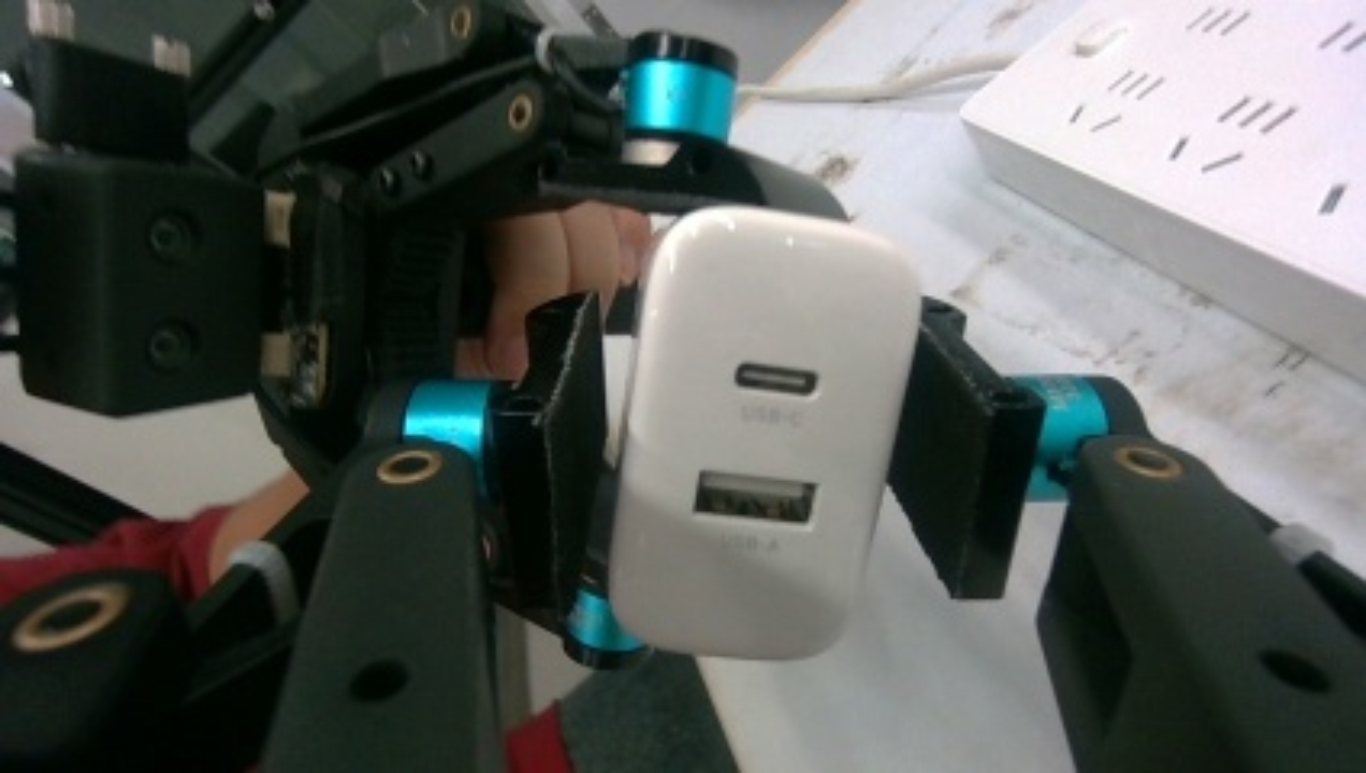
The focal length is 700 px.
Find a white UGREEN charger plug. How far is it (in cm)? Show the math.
Pixel: (781, 301)
Opposite edges: (627, 417), (888, 454)
Apparent size = √((888 - 627)² + (454 - 417)²) = 264 px
True size ≈ 3.5 cm
Depth = focal length · true size / apparent size = 700 · 3.5 / 264 = 9.3 cm
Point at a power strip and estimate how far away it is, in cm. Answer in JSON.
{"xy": [1167, 124], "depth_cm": 18.3}
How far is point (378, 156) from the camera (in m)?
0.138
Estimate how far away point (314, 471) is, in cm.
14.6
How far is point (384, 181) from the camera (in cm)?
13.5
